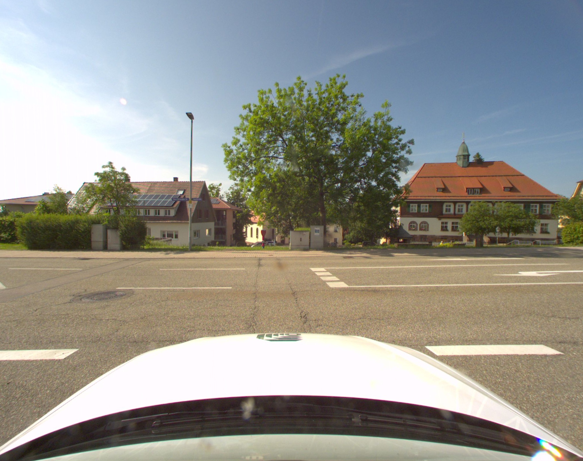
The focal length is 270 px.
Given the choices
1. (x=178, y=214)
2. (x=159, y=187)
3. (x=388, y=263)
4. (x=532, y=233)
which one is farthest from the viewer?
(x=532, y=233)

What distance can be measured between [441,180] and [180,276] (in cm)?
6302

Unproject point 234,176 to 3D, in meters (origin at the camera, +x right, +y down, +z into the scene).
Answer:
(-4.06, -3.72, 18.92)

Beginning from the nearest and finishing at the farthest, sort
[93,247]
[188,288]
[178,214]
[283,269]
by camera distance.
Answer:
[188,288] < [283,269] < [93,247] < [178,214]

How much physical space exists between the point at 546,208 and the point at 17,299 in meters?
72.2

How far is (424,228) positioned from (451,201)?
7.23 m

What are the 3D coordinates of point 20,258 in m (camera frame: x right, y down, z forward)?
(-14.22, 1.43, 13.33)

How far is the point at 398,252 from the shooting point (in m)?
15.2

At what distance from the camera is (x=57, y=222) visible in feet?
50.3

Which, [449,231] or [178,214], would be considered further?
[449,231]

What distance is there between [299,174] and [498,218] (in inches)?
1847

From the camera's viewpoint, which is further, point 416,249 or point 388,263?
point 416,249

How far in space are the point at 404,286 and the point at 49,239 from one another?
19.5 meters

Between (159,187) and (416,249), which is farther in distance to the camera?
(159,187)

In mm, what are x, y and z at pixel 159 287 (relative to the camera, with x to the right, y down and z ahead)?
(-3428, 1446, 6810)

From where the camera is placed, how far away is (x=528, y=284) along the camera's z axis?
24.9ft

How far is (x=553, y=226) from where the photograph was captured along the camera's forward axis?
53.8 m

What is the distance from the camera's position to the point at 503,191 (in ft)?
183

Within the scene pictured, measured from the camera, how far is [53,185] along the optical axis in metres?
24.6

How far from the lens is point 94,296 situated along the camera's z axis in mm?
5970

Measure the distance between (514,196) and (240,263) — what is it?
62790mm

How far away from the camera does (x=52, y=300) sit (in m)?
5.48

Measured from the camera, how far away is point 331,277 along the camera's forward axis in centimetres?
832
